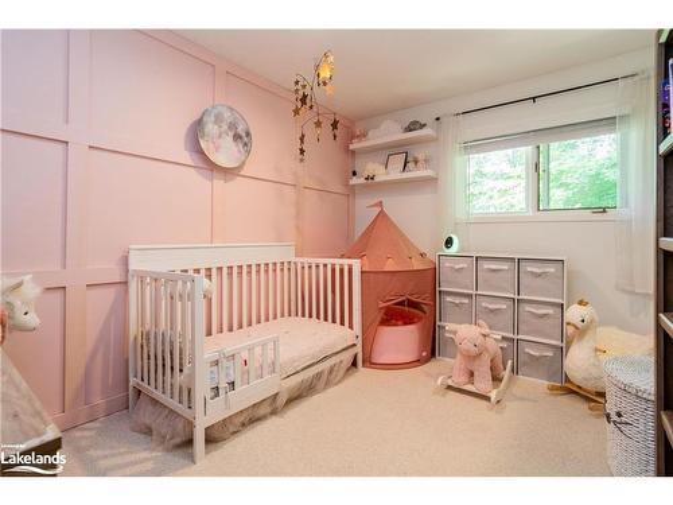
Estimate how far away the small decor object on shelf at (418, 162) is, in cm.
310.7
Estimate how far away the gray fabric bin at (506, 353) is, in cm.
250.4
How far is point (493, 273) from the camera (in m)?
2.561
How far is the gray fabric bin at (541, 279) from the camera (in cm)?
236.9
